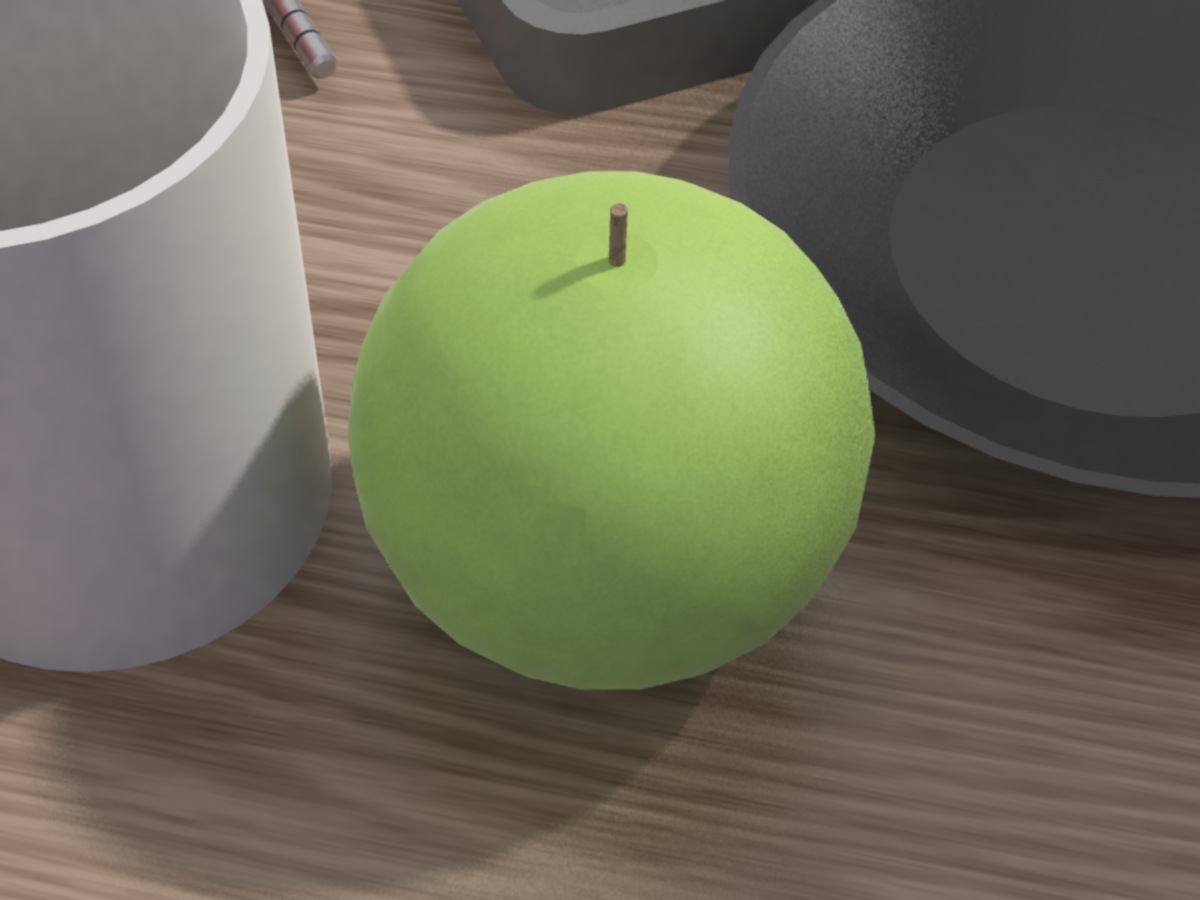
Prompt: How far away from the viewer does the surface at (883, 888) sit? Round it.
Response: Depth: 30 cm.

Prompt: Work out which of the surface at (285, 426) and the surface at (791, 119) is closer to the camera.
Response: The surface at (285, 426), it seems.

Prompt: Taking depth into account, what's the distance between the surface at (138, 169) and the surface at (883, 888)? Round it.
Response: It's about 17 cm.

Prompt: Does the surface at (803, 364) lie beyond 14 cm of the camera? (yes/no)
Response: yes

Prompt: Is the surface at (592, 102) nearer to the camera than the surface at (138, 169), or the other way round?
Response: That would be the surface at (138, 169).

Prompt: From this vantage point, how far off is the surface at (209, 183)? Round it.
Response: It's 26 cm away.

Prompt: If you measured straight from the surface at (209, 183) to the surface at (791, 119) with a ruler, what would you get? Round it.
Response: Around 16 cm.

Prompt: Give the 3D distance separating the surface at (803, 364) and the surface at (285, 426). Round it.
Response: Roughly 9 cm in a straight line.

